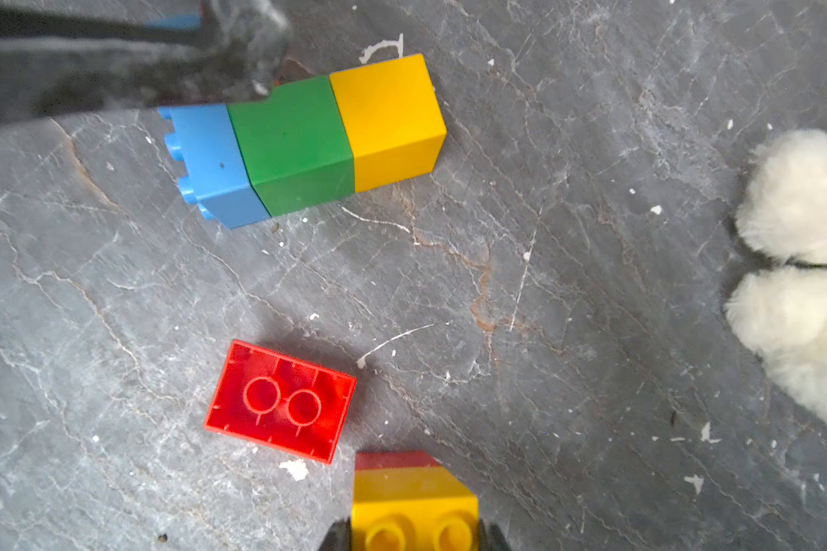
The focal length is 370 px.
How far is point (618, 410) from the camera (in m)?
0.181
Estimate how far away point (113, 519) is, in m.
0.145
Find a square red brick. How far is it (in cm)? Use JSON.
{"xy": [281, 400], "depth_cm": 14.0}
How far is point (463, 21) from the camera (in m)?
0.179
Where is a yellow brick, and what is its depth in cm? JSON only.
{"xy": [383, 93], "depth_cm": 13.9}
